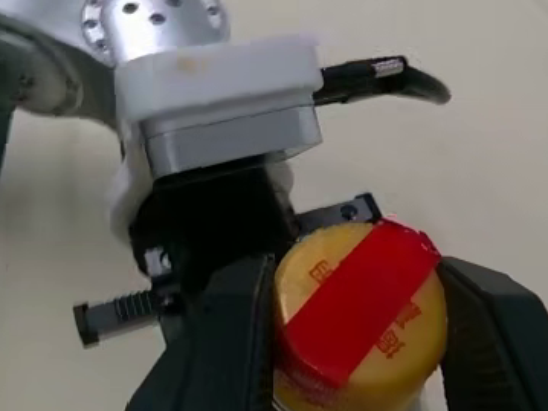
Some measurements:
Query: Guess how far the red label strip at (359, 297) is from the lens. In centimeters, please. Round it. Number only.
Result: 8
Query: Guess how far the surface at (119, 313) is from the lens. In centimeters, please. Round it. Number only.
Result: 18
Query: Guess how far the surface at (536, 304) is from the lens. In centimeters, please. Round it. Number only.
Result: 8
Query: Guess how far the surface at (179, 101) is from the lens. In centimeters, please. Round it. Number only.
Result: 14
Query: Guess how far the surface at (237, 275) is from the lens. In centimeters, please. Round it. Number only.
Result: 9
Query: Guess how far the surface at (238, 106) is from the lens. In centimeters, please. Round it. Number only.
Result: 14
